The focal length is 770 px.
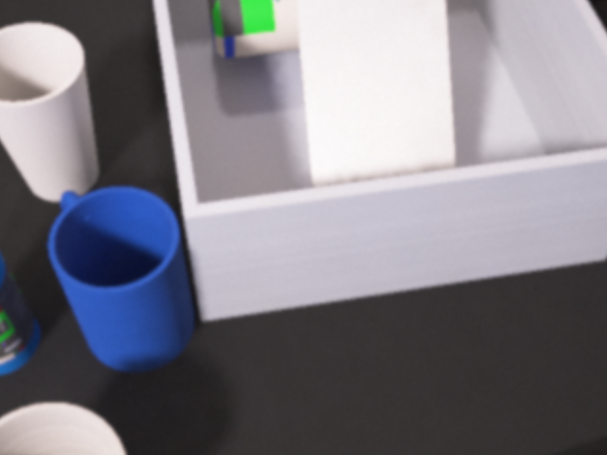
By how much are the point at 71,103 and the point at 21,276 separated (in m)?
0.132

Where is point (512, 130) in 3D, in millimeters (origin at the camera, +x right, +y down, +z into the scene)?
(172, -79, 649)

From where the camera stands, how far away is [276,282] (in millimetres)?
517

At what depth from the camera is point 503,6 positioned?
0.681m

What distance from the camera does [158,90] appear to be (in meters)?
0.671

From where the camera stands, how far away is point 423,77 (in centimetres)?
54.8

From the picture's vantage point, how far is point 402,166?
0.557 m

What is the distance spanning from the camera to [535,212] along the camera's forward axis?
50.9 centimetres

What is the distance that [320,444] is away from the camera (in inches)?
19.18

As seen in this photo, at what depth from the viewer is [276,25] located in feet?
2.135

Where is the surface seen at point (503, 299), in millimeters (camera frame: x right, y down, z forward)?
(143, 52, 556)
